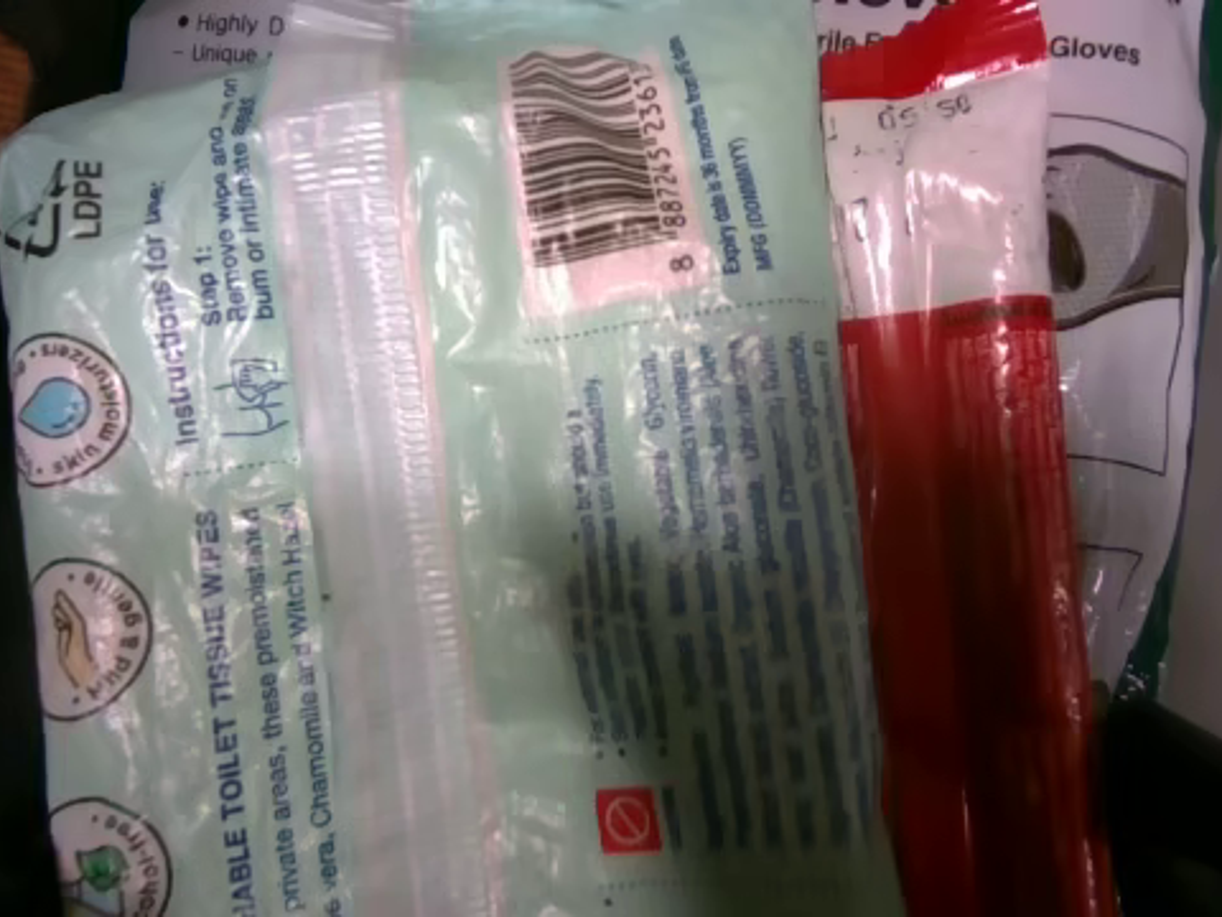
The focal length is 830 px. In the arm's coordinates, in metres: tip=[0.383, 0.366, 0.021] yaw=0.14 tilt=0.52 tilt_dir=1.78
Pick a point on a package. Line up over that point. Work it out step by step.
Package: at (938, 90)
Where the gripper would land: (674, 752)
Offset right in the image ≈ 0.026 m
Offset up in the image ≈ 0.069 m
Image right, in the arm's axes = (cos(yaw), sin(yaw)) = (cos(0.14), sin(0.14)) = (0.990, 0.140)
Image up, in the arm's axes = (-sin(yaw), cos(yaw)) = (-0.140, 0.990)
Move = offset right · image right + offset up · image up = 0.026 · (0.990, 0.140) + 0.069 · (-0.140, 0.990) = (0.016, 0.072) m
Target = tip + move = (0.383, 0.366) + (0.016, 0.072) = (0.399, 0.438) m
Distance to move = √(0.016² + 0.072²) = 0.074 m
Lined up before moving (within 0.02 m)? 0.074 ≥ 0.02, so no
